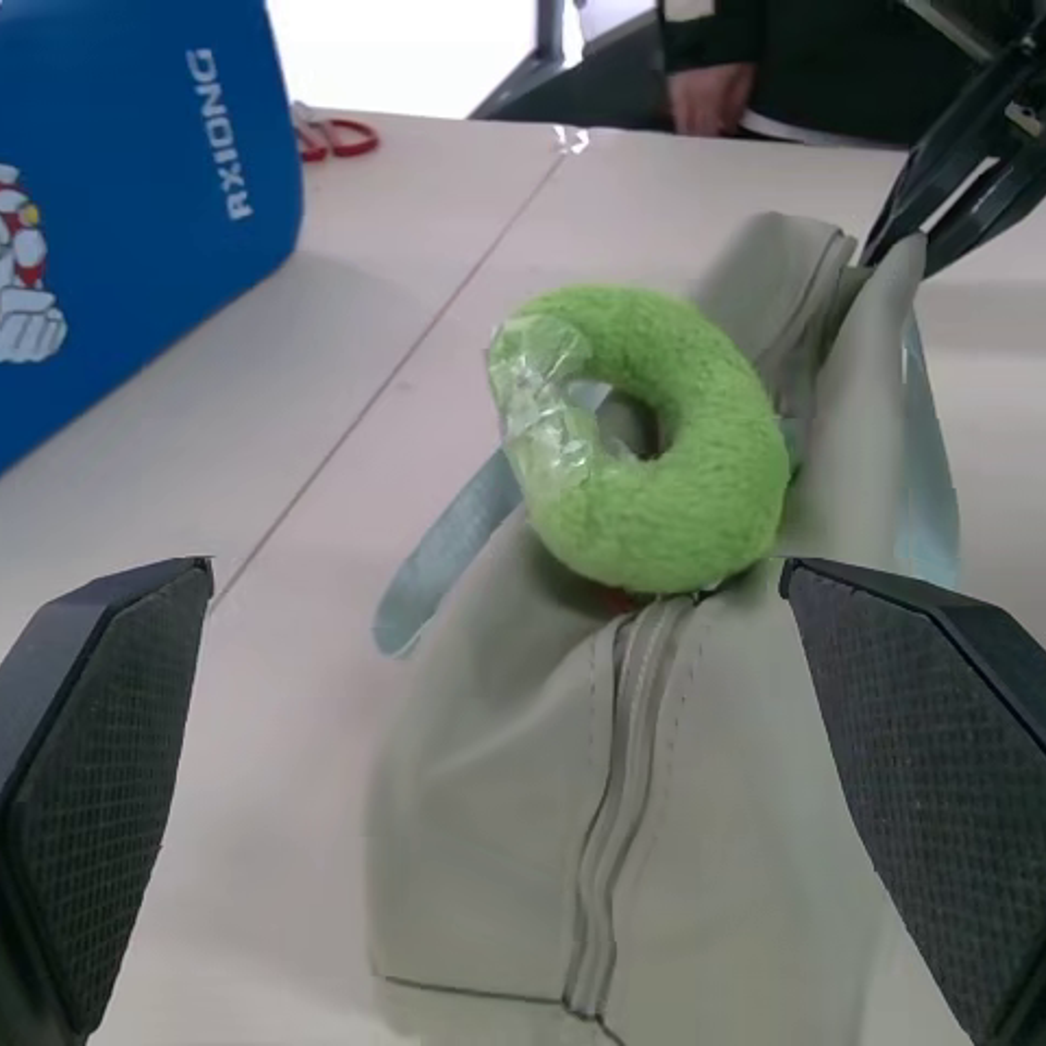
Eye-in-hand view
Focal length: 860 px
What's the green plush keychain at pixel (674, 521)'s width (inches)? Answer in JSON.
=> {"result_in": 2.1}
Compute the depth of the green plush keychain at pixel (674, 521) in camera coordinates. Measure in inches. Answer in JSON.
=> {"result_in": 6.1}
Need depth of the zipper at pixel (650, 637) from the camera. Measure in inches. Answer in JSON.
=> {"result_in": 6.1}
